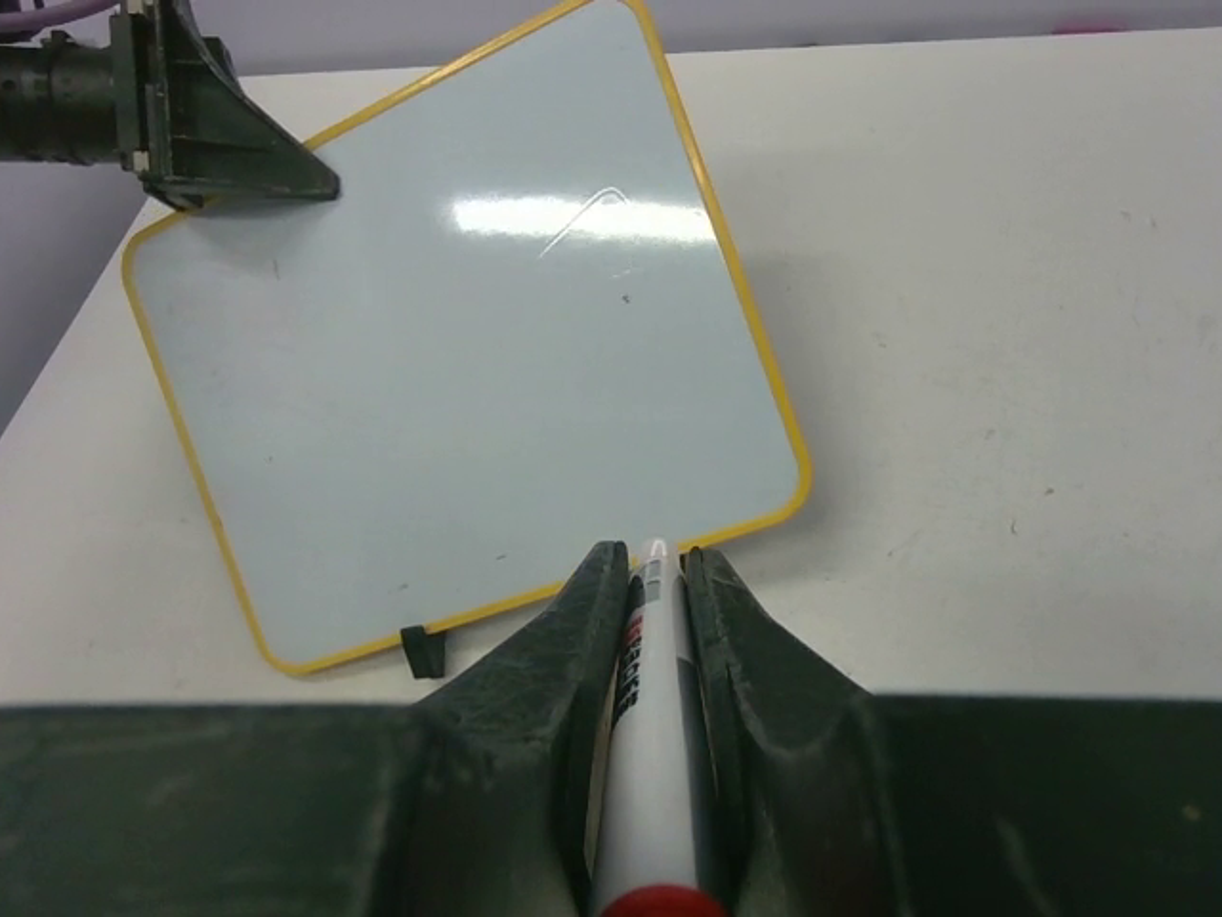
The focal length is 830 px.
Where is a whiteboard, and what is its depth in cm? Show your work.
Location: (461, 354)
Edges: (184, 442), (730, 241)
Size in the image = sqrt((730 - 184)^2 + (442 - 241)^2) = 582 px
Real size ≈ 33.8 cm
Depth = focal length * real size / size in the image = 830 * 33.8 / 582 = 48.2 cm
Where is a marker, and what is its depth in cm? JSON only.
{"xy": [657, 874], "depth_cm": 7.2}
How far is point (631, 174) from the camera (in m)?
0.440
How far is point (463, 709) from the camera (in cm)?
7.5
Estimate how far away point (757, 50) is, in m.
0.665
